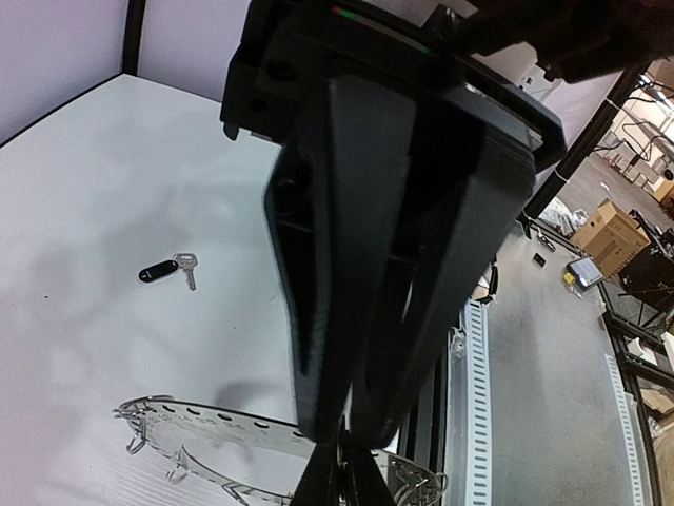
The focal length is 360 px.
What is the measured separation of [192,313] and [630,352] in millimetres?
833

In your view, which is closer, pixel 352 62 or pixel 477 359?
pixel 352 62

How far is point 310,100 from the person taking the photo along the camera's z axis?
69 millimetres

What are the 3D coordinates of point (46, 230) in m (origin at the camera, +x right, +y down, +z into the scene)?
(-0.355, -0.031, 0.357)

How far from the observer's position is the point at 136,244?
39.6 centimetres

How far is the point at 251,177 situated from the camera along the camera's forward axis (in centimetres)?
55.1

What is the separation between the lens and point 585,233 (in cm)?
244.0

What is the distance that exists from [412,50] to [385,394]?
79 mm

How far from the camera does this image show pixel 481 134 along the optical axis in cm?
7.5

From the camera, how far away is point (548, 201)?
28.21 inches

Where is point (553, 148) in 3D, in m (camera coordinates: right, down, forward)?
(0.071, -0.034, 0.097)

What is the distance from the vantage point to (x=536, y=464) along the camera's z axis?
1.187ft

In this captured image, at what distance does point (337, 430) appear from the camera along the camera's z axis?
7.7 centimetres

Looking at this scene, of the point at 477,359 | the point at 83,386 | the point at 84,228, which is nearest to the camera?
the point at 83,386

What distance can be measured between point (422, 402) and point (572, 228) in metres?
2.970

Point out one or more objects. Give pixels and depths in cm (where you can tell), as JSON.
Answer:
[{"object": "slotted white cable duct", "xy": [476, 369]}, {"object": "black-headed key", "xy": [170, 270], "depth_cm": 38.6}, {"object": "flat grey disc", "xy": [212, 434]}]

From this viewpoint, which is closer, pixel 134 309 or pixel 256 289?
pixel 134 309

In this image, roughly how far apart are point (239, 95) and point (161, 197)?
41.3cm
